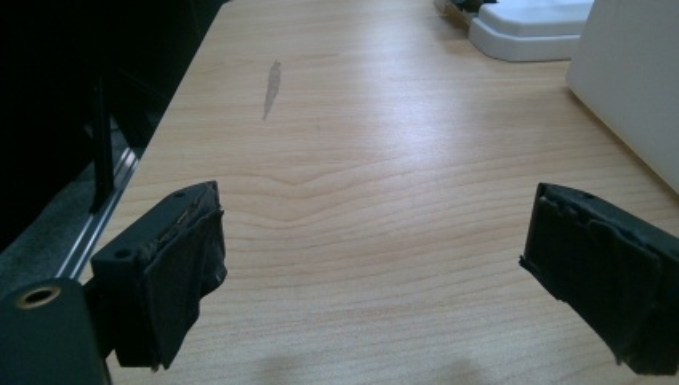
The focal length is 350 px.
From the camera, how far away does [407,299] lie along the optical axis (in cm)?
13.0

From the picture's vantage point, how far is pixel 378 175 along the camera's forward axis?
181 millimetres

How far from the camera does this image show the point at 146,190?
0.584 ft

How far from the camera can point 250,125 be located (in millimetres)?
218

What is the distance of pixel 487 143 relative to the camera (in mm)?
199

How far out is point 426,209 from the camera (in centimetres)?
16.3

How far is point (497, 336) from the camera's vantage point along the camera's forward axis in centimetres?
11.9

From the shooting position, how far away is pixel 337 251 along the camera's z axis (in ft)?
0.481

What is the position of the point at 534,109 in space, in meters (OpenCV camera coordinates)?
(0.126, -0.054, 0.225)

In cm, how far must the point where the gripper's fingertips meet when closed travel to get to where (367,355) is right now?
4.7

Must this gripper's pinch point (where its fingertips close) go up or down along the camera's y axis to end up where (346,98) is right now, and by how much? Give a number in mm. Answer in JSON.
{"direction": "up", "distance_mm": 72}

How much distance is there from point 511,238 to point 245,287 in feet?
0.370

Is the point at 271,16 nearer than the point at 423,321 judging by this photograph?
No

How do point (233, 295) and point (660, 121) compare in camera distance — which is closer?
point (233, 295)

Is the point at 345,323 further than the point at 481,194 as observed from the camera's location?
No

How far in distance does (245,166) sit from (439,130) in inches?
4.53

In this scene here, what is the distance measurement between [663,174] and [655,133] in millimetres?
20

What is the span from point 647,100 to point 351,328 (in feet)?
0.614

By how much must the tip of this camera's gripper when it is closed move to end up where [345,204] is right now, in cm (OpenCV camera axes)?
(-0.7, -0.2, 5.3)

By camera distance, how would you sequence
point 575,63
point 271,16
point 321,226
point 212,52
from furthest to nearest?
1. point 271,16
2. point 212,52
3. point 575,63
4. point 321,226

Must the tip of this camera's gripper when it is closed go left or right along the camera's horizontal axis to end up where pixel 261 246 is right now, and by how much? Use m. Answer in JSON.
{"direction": "left", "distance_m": 0.043}

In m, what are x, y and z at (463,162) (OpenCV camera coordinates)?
(0.067, -0.016, 0.187)

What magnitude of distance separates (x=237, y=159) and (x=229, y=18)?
0.847 ft

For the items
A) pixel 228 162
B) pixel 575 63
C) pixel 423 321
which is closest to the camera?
pixel 423 321

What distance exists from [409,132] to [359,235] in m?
0.085

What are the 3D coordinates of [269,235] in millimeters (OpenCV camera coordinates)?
(-31, 19, 154)

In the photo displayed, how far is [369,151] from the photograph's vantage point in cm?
19.6
